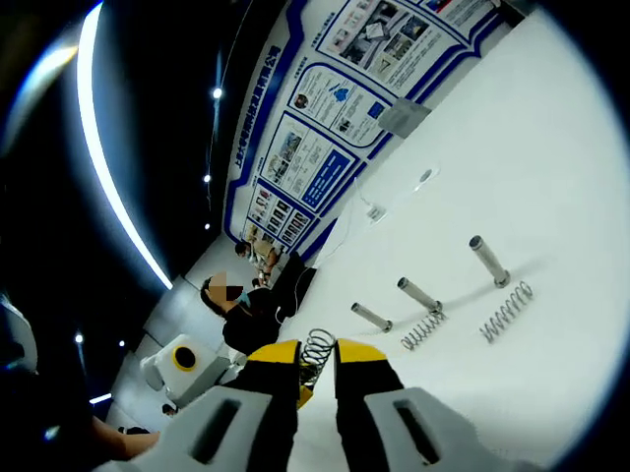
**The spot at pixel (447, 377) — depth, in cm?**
around 11.9 cm

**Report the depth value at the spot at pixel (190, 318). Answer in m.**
around 3.750 m

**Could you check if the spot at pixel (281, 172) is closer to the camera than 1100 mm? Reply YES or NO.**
NO

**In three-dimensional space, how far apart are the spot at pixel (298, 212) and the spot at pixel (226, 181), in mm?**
around 1485 mm

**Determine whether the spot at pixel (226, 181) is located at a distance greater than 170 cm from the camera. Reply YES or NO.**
YES

